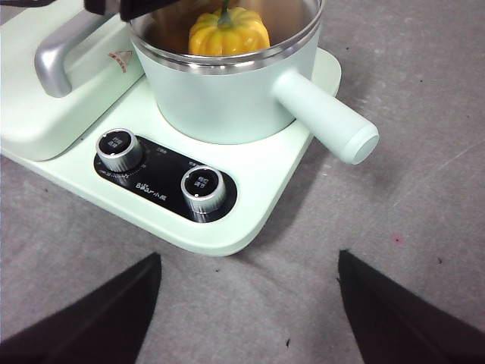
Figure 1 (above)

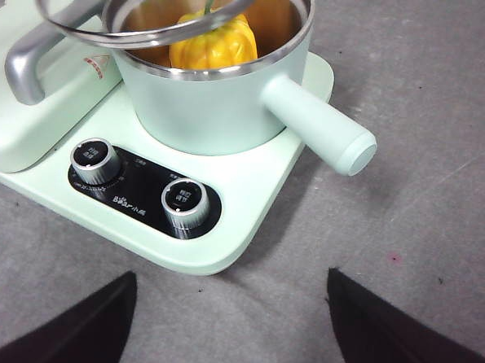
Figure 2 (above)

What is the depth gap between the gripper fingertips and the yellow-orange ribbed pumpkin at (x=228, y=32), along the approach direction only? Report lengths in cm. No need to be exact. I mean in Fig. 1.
23cm more.
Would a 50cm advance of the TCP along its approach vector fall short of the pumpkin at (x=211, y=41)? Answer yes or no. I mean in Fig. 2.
No
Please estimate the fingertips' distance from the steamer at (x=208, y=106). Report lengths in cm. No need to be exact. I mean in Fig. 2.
The gap is 16cm.
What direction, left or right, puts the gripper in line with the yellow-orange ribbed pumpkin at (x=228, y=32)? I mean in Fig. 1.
Left!
